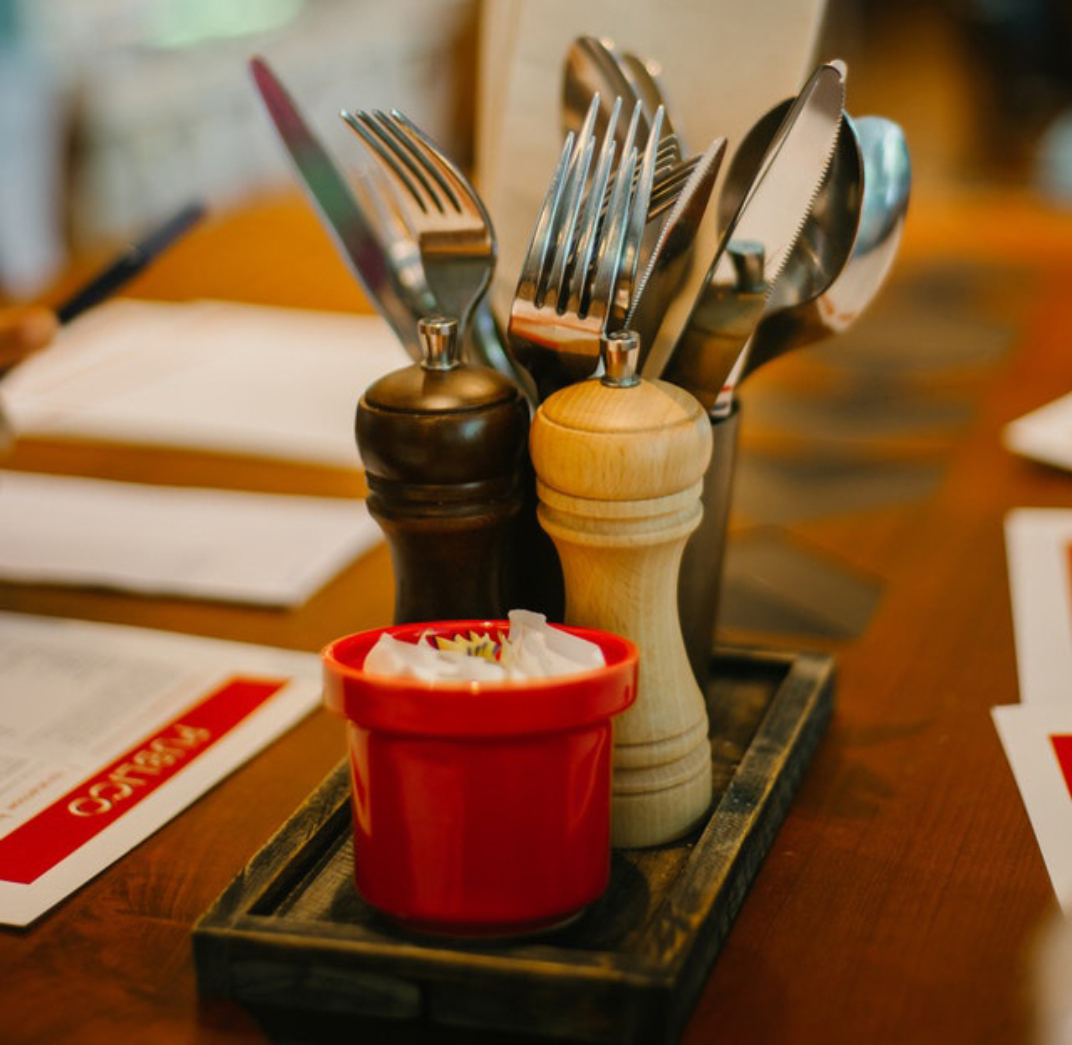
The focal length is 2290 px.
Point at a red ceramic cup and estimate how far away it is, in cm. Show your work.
Pixel: (481, 786)
Edges: (377, 632), (568, 916)
Apparent size = √((568 - 377)² + (916 - 632)²) = 342 px
Physical size ≈ 10.3 cm
Depth = focal length · physical size / apparent size = 2290 · 10.3 / 342 = 69.0 cm
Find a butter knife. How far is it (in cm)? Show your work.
Pixel: (752, 250)
Edges: (685, 387), (843, 66)
Apparent size = √((843 - 685)² + (387 - 66)²) = 358 px
Physical size ≈ 12.0 cm
Depth = focal length · physical size / apparent size = 2290 · 12.0 / 358 = 76.8 cm
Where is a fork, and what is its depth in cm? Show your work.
Pixel: (582, 255)
Edges: (541, 396), (618, 104)
Apparent size = √((618 - 541)² + (396 - 104)²) = 302 px
Physical size ≈ 9.8 cm
Depth = focal length · physical size / apparent size = 2290 · 9.8 / 302 = 74.3 cm
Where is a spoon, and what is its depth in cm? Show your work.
Pixel: (860, 260)
Edges: (746, 374), (907, 143)
Apparent size = √((907 - 746)² + (374 - 143)²) = 282 px
Physical size ≈ 10.0 cm
Depth = focal length · physical size / apparent size = 2290 · 10.0 / 282 = 81.2 cm
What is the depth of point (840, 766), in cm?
84.9
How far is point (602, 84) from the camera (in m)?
0.848
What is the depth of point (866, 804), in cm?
81.8
